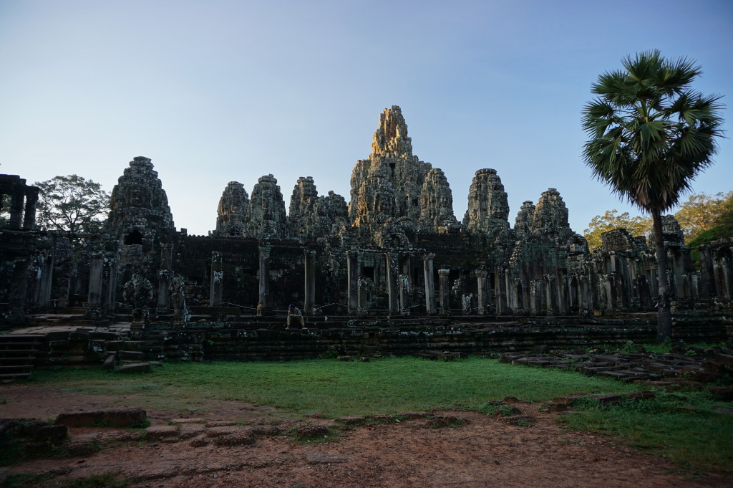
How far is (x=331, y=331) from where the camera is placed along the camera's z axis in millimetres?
12555

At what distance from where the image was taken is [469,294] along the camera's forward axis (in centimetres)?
3291

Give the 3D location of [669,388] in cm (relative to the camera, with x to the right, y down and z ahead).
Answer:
(465, 222, 723)

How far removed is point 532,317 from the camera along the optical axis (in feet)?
67.1

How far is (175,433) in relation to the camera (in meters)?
4.67

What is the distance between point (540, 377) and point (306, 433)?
223 inches

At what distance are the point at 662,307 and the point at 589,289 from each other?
8.97 meters

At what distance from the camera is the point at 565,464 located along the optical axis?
4.19 meters

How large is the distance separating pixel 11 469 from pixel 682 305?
85.8 ft

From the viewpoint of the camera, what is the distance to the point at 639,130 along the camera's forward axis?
14492 mm

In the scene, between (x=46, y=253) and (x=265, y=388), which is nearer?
(x=265, y=388)

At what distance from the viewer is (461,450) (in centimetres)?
458

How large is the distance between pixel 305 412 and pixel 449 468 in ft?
7.48

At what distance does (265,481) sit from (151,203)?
2444 cm

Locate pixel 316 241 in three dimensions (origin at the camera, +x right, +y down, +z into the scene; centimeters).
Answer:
(-341, -20, 3225)

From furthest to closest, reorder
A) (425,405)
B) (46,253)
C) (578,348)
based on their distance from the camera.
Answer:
(46,253)
(578,348)
(425,405)

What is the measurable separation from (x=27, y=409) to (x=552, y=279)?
23581mm

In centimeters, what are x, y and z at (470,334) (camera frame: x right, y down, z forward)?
(305, 264, 1377)

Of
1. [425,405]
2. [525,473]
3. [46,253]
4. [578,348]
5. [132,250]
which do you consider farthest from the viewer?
[132,250]

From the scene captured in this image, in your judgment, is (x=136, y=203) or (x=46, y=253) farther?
(x=136, y=203)

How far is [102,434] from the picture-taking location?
15.2 feet

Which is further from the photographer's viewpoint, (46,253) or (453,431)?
(46,253)

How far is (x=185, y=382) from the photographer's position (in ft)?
26.1
